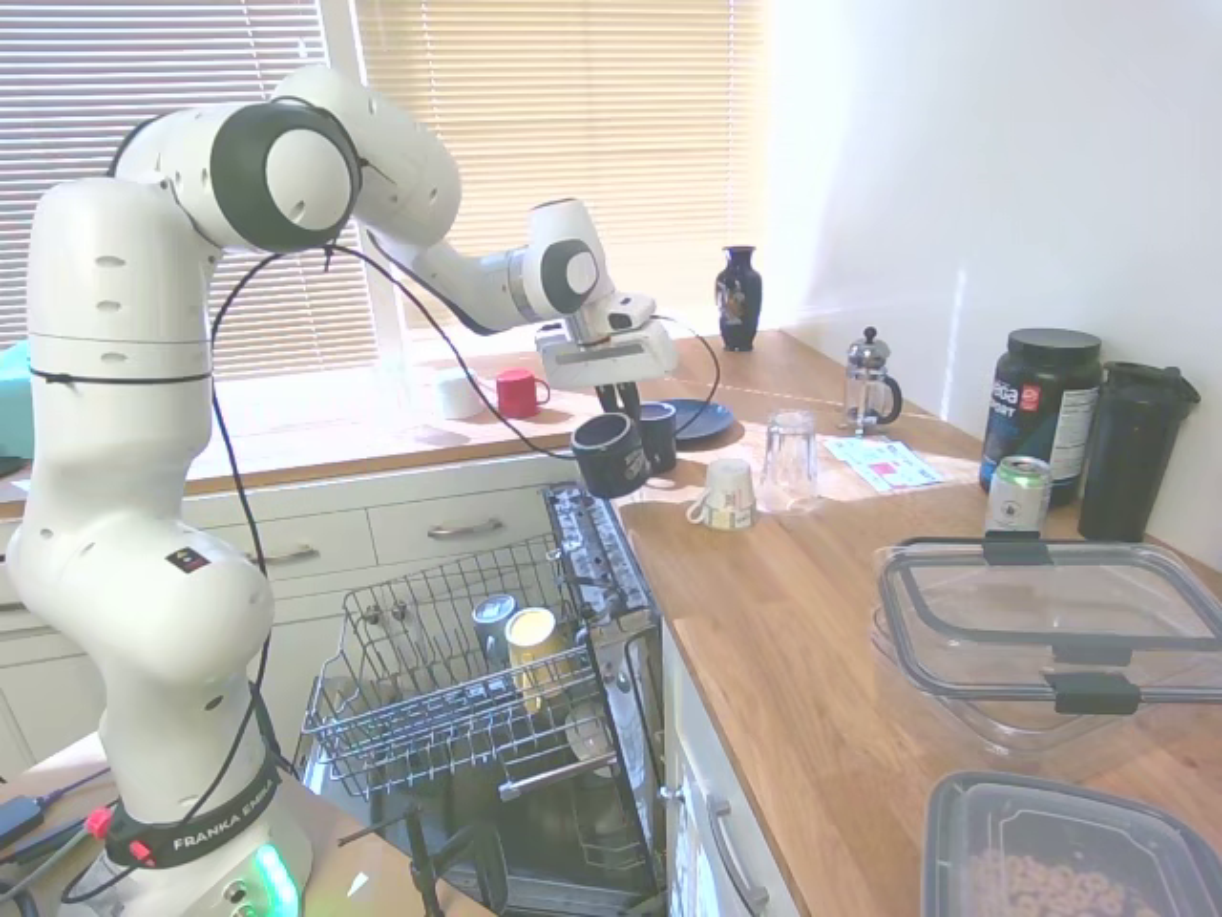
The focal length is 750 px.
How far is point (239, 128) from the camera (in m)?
0.519
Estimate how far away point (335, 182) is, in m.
0.555
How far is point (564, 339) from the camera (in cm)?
104.9
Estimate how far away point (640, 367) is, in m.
1.015
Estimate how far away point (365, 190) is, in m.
0.659
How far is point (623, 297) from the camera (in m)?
1.008
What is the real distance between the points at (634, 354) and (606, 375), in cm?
6.0
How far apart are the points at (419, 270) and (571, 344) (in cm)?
26.4
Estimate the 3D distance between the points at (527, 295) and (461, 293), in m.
0.089
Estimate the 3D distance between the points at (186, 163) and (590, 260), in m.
0.479
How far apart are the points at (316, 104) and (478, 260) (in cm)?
33.6
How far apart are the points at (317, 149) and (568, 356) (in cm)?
54.8
